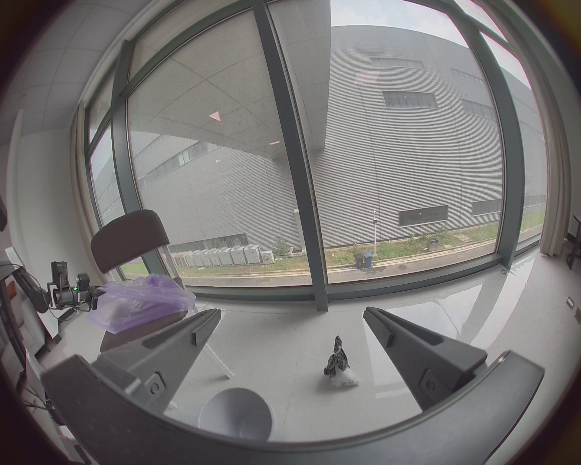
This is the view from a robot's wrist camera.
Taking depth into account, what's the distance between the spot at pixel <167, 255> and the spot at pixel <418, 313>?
~1.317 metres
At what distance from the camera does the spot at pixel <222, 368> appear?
~0.511 metres
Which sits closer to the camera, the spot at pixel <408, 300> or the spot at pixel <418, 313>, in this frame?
the spot at pixel <418, 313>
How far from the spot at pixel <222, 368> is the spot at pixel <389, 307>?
~0.874 metres
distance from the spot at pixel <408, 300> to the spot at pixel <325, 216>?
~0.678 metres
